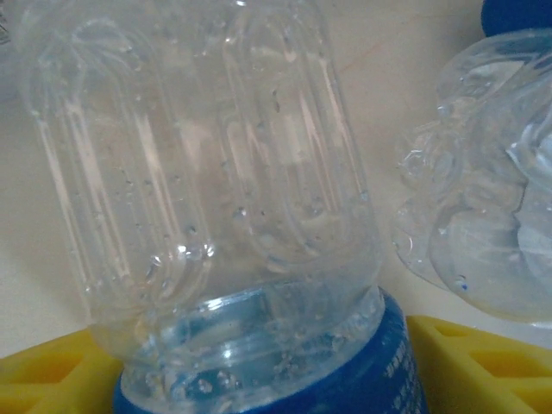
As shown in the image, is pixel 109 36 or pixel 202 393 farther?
pixel 109 36

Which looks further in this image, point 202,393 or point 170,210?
point 170,210

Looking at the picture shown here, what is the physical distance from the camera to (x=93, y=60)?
100 mm

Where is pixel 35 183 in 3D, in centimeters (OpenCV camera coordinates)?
(-7.8, -0.8, 10.9)

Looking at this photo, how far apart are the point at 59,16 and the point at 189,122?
53mm

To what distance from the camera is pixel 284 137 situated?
10.4cm

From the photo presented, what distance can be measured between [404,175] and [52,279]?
11.8 cm

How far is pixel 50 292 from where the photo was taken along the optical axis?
0.356 ft

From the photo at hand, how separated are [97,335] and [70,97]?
7.1cm

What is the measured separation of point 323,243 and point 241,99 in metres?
0.050

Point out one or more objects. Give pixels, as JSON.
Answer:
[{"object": "clear bottle", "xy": [207, 172]}]

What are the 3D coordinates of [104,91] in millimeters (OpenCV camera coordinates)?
(-51, -34, 100)

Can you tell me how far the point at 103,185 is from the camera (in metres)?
0.102

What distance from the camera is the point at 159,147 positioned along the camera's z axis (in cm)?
10.0

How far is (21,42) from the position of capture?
0.107 m

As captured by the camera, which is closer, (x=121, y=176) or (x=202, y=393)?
(x=202, y=393)

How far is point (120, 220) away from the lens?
101 millimetres

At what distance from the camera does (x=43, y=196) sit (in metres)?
0.109
